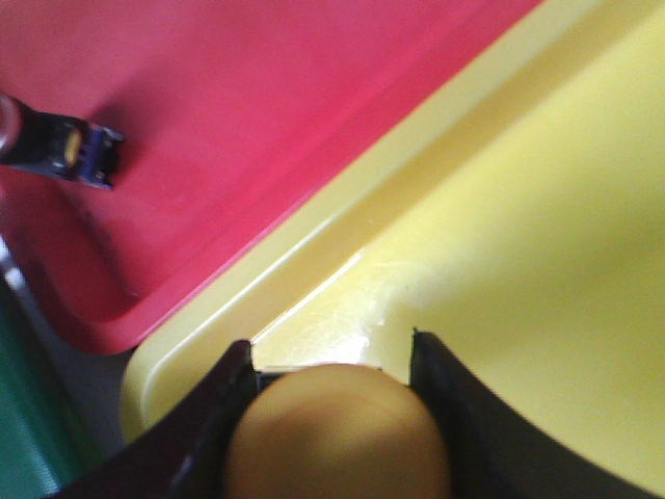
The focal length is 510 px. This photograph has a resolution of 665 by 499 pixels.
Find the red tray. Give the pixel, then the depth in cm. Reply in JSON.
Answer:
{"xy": [209, 95], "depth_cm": 25.5}

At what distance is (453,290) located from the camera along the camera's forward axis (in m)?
0.213

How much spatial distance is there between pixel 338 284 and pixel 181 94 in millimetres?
127

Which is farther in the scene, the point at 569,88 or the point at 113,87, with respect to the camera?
the point at 113,87

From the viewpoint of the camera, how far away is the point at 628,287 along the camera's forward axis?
19.5cm

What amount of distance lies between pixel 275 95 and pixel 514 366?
160mm

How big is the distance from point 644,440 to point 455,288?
85 mm

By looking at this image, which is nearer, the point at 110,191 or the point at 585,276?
the point at 585,276

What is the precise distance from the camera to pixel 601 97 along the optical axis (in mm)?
205

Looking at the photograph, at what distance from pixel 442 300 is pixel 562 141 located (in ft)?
0.263

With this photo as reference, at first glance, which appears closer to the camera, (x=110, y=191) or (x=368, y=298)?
(x=368, y=298)

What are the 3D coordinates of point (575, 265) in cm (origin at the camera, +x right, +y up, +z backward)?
(9.6, -1.1, -20.1)

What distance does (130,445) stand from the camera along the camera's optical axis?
2.96 inches

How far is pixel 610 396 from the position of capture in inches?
7.57

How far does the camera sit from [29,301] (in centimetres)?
22.1

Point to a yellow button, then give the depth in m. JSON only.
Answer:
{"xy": [338, 430], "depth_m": 0.092}

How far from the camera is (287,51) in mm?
246

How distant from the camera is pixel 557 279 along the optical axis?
202mm

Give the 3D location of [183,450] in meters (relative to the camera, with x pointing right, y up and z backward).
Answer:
(-0.020, -0.030, -0.072)

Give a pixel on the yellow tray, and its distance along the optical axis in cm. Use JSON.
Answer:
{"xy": [521, 208], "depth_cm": 20.9}
